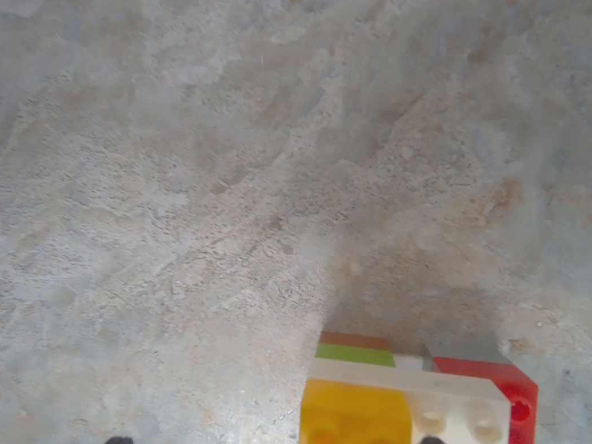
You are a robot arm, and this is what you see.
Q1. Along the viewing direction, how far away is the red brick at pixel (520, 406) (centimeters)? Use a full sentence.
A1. From the viewpoint of this photo, the red brick at pixel (520, 406) is 14.0 centimeters away.

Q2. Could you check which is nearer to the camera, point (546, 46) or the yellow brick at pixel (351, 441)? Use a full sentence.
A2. Of the two, point (546, 46) and the yellow brick at pixel (351, 441), the one nearest the camera is the yellow brick at pixel (351, 441).

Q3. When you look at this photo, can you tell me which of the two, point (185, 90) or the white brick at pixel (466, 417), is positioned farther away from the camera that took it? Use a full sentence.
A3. Comparing the white brick at pixel (466, 417) and point (185, 90), the more distant object is point (185, 90).

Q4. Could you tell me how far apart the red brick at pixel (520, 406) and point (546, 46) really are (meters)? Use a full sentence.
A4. Going straight from the red brick at pixel (520, 406) to point (546, 46) covers 0.138 meters.

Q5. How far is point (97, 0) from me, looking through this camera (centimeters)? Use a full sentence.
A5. The camera sees point (97, 0) at a depth of 20.6 centimeters.

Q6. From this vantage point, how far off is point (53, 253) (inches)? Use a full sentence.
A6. In camera coordinates, point (53, 253) has a depth of 8.3 inches.

